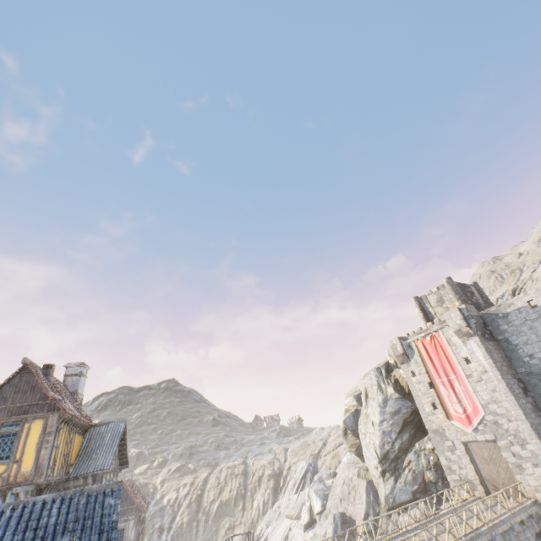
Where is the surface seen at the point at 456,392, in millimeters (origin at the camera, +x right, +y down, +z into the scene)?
(17566, 11564, 25609)

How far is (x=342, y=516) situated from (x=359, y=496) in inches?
121

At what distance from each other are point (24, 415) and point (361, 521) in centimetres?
3594

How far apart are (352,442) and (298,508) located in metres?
13.0

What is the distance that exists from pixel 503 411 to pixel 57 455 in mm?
31956

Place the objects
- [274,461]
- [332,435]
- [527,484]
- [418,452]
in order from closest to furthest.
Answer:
[527,484]
[418,452]
[274,461]
[332,435]

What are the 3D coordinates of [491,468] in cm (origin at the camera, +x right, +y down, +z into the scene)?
(1867, 1674, 2284)

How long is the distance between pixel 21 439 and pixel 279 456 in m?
70.4

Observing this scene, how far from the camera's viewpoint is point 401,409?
31.5 m

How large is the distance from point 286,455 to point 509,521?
6176 centimetres

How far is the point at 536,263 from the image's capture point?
66000 millimetres

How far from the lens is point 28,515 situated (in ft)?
20.9

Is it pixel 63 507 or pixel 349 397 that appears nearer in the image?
pixel 63 507

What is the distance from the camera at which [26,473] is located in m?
13.3

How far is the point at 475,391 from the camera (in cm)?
2436

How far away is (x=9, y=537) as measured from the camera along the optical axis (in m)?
5.95

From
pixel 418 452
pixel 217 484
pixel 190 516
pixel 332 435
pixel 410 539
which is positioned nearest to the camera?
pixel 410 539

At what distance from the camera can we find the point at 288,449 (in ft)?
244

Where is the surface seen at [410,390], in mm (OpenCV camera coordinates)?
(16388, 14012, 31688)

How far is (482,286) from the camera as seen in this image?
76.8 metres

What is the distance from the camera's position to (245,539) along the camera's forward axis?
4481 centimetres

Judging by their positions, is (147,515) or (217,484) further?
(217,484)

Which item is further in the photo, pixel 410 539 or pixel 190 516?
pixel 190 516
